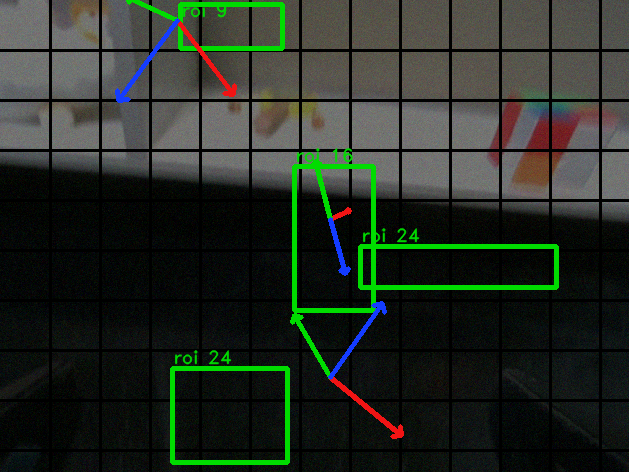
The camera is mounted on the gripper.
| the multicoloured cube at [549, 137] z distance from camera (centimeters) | 28.4 |
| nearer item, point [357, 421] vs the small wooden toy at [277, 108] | point [357, 421] |
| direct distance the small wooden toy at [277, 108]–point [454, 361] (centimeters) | 23.0 |
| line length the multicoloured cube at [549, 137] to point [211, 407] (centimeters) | 26.5 |
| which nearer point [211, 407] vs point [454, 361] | point [211, 407] |
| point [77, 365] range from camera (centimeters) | 24.0 |
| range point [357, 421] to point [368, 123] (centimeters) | 24.1 |
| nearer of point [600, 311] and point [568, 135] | point [568, 135] |
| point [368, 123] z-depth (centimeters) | 37.1 |
